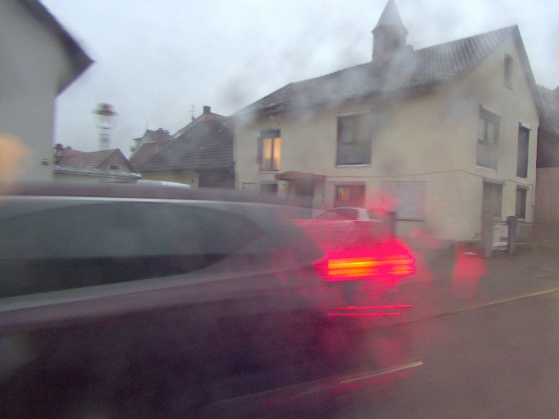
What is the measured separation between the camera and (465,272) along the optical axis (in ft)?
30.6

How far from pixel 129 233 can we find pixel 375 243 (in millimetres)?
1514

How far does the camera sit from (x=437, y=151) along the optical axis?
50.8ft

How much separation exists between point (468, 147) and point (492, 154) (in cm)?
221

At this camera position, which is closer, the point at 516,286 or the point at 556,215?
the point at 516,286

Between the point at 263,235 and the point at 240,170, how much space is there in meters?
23.0

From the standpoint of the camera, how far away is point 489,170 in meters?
16.6

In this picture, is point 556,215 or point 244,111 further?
point 244,111

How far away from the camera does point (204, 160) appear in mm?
27353

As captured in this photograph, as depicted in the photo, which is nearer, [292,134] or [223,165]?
[292,134]

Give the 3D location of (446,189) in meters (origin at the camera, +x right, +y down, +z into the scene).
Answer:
(6.12, -0.71, 15.21)

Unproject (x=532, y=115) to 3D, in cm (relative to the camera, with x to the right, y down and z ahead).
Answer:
(1196, -429, 1932)

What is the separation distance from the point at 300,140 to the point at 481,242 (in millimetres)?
9952

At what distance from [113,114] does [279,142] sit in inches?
388

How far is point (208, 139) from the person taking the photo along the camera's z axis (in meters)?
29.7

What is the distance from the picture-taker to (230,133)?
1126 inches

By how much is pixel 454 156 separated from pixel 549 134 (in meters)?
8.61

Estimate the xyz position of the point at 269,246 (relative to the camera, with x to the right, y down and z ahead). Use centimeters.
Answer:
(-5, 20, 245)

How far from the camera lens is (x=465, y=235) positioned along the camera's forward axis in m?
15.5

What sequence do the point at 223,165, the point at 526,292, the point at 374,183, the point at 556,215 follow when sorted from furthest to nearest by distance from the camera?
the point at 223,165 > the point at 556,215 > the point at 374,183 > the point at 526,292

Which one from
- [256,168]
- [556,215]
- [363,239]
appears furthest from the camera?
[256,168]

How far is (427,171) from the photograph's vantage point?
15760 millimetres

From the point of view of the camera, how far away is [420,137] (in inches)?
629
